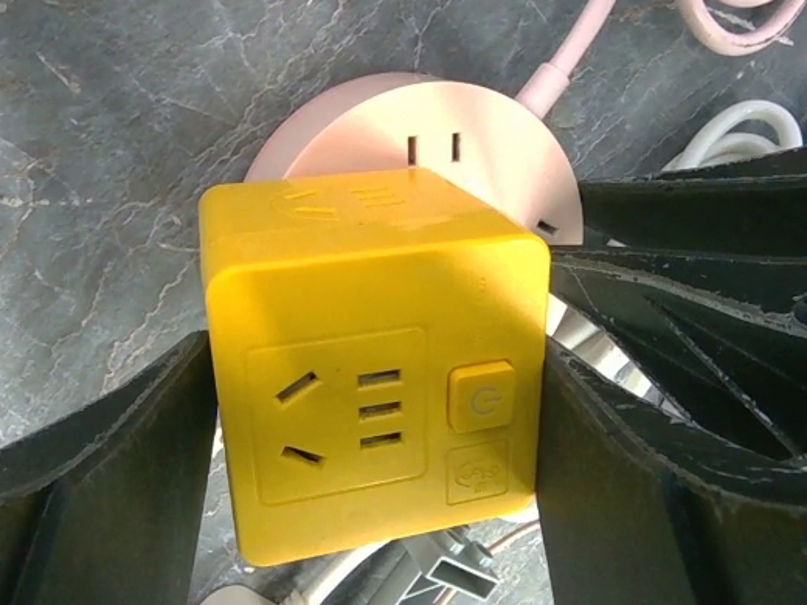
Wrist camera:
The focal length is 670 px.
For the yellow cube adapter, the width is 0.06 metres.
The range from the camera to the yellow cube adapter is 0.11 metres.
